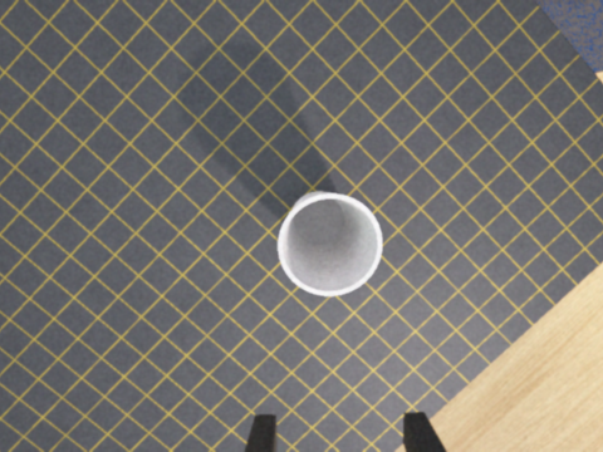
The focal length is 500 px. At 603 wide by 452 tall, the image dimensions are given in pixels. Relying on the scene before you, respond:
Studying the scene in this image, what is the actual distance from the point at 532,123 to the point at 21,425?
58.8 cm

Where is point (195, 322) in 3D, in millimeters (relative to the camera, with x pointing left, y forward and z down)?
(106, 500, 96)

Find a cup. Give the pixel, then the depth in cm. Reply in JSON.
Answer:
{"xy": [329, 244], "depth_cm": 48.2}

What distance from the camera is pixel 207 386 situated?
513 mm

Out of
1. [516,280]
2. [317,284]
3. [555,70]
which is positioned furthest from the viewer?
[516,280]

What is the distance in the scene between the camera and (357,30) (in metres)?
0.45

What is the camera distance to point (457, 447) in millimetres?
1419

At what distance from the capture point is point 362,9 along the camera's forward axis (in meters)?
0.45

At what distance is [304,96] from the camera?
1.519ft

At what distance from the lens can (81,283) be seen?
48.7cm

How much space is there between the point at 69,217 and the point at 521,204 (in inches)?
17.16

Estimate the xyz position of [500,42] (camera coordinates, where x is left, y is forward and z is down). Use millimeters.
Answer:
(-184, 462, -170)

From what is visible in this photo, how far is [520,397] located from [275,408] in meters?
1.12

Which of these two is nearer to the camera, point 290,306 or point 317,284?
point 317,284

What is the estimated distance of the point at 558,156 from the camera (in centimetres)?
48.4

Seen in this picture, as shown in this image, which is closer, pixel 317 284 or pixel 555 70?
pixel 317 284

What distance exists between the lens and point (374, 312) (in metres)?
0.51

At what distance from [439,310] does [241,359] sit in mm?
206
